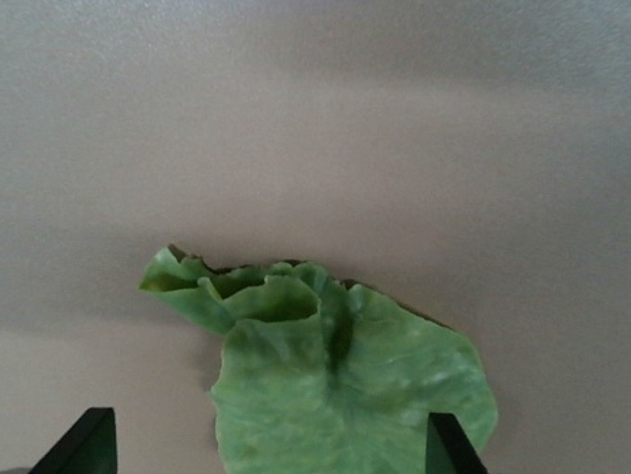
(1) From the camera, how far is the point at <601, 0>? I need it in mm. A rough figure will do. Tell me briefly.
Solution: Somewhere near 151 mm.
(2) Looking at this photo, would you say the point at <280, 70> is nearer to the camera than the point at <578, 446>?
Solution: yes
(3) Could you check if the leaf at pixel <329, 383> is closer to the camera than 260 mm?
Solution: yes
